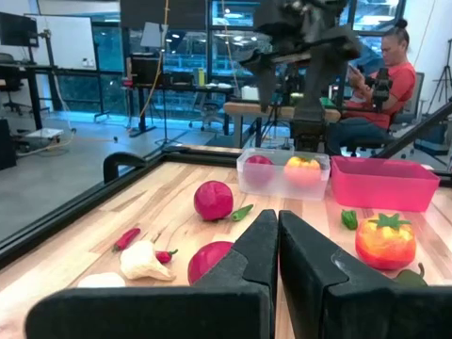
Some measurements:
Turning the photo upside down by spinning it 180 degrees, on which side would the garlic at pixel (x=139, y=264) appear, right or left? Answer in JSON. -> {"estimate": "right"}
Of the gripper's left or right sides in the wrist camera view, which one has the garlic? Answer in JSON. -> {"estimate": "left"}
